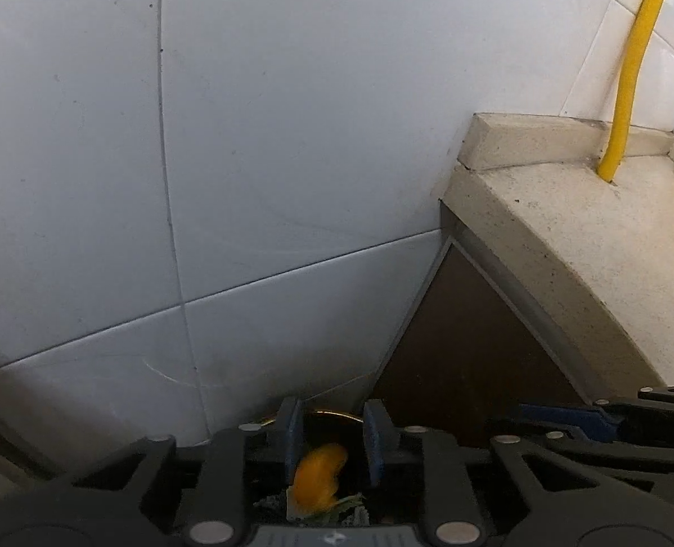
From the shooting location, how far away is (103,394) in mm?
273

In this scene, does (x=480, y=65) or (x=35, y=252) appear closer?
(x=35, y=252)

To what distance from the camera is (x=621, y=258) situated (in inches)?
10.28

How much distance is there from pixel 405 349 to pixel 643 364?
0.291 m

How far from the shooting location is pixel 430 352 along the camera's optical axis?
0.426 m

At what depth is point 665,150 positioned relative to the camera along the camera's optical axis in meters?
0.516

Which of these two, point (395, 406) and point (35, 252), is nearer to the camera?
point (35, 252)

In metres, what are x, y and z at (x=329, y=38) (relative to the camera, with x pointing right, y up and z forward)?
(-0.003, 0.112, 0.176)

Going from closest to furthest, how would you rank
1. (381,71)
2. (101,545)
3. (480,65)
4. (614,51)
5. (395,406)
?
(101,545), (381,71), (480,65), (614,51), (395,406)

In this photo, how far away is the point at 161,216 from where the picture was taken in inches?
7.93

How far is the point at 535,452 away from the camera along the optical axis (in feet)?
0.276

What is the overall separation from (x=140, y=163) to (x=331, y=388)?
1.235 ft

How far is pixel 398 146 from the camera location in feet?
0.839

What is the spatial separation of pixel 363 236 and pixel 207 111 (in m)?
0.161

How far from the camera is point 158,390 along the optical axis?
1.017ft

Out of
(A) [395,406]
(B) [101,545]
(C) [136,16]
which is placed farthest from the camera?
(A) [395,406]

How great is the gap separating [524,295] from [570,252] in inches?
2.25

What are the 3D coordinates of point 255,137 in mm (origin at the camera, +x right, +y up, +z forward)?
(-40, 68, 199)

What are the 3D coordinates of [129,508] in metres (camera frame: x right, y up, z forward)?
(-0.036, -0.040, 0.057)

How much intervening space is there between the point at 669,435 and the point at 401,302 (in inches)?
11.88

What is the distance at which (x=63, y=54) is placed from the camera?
118mm

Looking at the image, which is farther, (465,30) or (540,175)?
(540,175)

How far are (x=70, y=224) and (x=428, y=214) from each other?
0.257m
